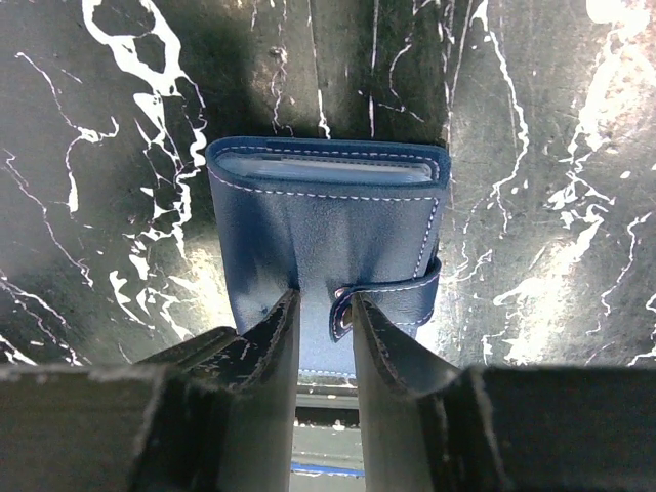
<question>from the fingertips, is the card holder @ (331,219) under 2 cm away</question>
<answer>no</answer>
